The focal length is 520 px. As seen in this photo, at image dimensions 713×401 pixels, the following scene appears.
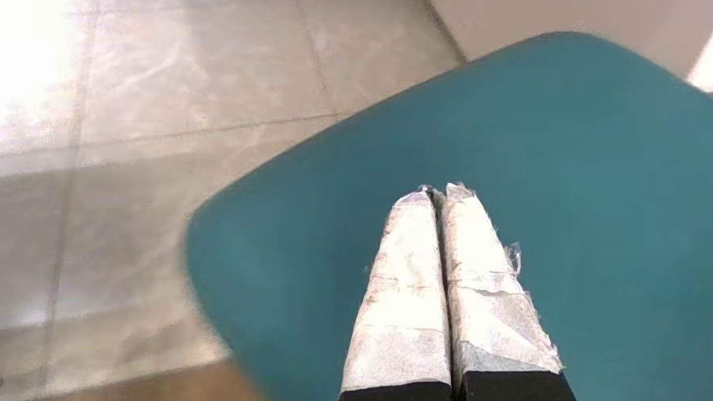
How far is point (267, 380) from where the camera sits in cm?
29.3

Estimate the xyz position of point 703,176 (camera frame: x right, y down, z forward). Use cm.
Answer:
(24.4, -1.7, 35.3)

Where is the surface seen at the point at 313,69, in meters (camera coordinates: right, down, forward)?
(-0.119, -0.367, 1.506)

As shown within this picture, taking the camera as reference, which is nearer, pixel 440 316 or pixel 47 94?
pixel 440 316

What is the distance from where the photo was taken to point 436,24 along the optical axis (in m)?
1.688

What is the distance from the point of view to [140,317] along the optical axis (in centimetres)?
96.1

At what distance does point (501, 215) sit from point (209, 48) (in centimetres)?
139.0

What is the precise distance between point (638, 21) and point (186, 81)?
1103 millimetres

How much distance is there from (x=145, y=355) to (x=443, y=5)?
1147 mm

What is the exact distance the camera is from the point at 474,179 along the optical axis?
1.141 feet

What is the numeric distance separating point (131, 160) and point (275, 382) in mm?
1067

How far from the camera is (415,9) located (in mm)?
1739

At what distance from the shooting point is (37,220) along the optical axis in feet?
3.609

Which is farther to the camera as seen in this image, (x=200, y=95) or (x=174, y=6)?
(x=174, y=6)

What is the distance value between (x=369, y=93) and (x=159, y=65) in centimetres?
57.8

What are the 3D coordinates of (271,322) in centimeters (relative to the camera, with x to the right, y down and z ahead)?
(-4.8, 6.8, 29.1)

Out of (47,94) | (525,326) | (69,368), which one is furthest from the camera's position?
(47,94)

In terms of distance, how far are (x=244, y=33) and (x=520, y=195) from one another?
4.694ft

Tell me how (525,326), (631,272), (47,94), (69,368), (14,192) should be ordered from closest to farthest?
1. (525,326)
2. (631,272)
3. (69,368)
4. (14,192)
5. (47,94)

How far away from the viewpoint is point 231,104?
4.548 ft

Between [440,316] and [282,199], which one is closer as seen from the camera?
[440,316]

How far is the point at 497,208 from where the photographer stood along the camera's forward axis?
32.9 cm

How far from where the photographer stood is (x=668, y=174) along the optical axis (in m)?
0.353
